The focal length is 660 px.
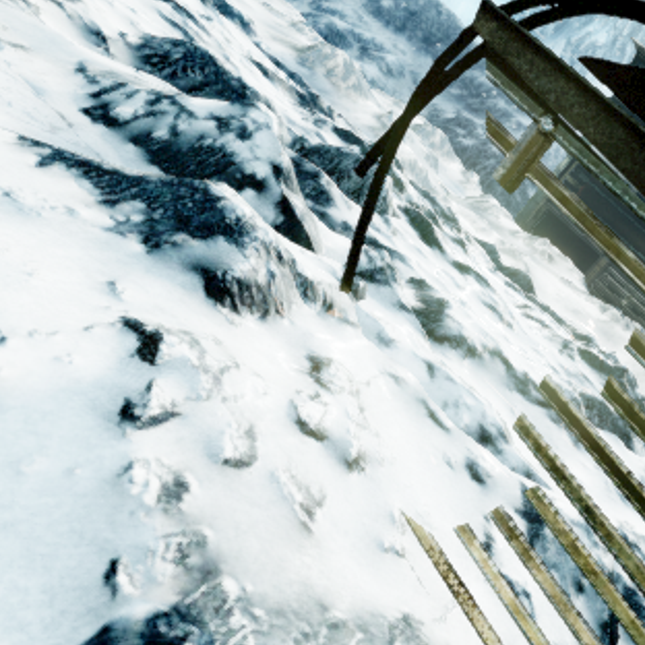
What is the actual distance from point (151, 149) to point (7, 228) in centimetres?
90

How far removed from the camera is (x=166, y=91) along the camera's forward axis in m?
2.21

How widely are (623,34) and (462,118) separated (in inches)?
891

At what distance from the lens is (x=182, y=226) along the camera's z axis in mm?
1366

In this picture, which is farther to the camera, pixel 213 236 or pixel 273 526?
pixel 213 236

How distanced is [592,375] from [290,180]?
2874 millimetres

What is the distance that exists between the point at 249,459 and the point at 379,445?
0.44m

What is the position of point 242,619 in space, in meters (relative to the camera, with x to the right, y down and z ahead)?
(-0.08, 0.31, 0.69)

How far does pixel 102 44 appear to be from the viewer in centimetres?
270

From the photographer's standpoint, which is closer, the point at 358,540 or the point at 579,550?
the point at 579,550

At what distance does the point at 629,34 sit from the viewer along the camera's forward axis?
33.6 m

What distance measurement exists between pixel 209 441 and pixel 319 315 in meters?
0.80

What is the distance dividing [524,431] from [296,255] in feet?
2.94

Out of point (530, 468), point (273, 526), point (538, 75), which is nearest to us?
point (273, 526)

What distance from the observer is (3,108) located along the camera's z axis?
5.49 feet

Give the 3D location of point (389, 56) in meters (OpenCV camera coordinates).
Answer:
(1.98, -7.16, 18.51)

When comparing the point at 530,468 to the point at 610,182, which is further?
the point at 530,468

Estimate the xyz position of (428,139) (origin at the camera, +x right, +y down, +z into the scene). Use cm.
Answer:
(242, -396, 1460)

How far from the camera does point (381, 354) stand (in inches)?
69.2

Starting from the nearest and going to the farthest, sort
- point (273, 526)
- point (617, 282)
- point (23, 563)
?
point (23, 563) → point (273, 526) → point (617, 282)

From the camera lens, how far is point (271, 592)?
761mm

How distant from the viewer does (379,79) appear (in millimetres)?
17266

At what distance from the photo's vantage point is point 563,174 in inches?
459
